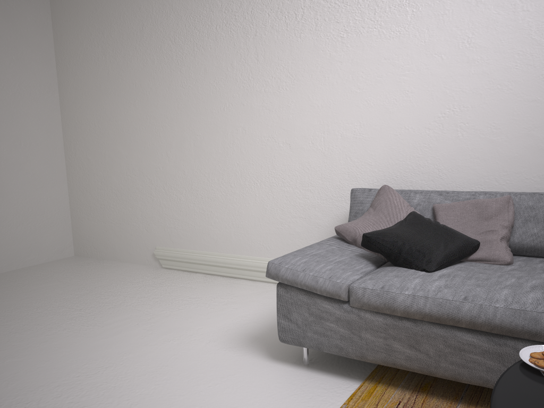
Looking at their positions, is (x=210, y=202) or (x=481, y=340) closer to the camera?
(x=481, y=340)

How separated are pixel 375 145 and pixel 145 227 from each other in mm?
2319

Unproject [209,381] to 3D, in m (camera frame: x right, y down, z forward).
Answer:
(-0.37, 0.79, 2.11)

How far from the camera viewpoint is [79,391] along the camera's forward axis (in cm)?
207

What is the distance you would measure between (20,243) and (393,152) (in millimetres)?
3565

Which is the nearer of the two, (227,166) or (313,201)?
(313,201)

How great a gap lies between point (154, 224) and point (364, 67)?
2319mm

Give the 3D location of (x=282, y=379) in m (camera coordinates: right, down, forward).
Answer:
(-0.04, 0.78, 2.11)

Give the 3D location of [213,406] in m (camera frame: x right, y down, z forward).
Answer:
(-0.31, 0.82, 1.90)

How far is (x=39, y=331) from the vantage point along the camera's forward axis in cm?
281

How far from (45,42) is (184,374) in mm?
3850

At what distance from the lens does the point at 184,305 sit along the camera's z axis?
10.4 ft

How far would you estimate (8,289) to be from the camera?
3723 mm

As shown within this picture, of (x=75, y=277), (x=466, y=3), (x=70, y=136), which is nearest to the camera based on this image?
(x=466, y=3)

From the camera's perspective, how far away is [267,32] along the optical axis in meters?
3.36

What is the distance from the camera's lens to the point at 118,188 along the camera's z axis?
440 cm

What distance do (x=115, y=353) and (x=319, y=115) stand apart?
194 centimetres

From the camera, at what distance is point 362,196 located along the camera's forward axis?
280 centimetres

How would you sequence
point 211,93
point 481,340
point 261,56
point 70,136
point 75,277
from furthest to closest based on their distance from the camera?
1. point 70,136
2. point 75,277
3. point 211,93
4. point 261,56
5. point 481,340

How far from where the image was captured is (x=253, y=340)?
2.54 metres

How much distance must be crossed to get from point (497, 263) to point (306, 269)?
86 centimetres

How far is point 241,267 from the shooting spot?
3707 millimetres

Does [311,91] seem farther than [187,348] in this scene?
Yes
